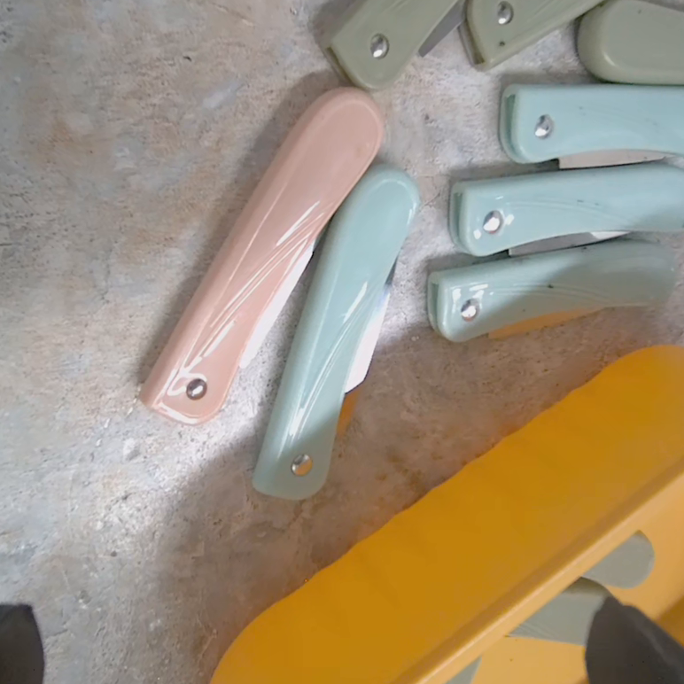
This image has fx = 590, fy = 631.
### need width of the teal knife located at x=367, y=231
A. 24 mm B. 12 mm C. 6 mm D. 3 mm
A

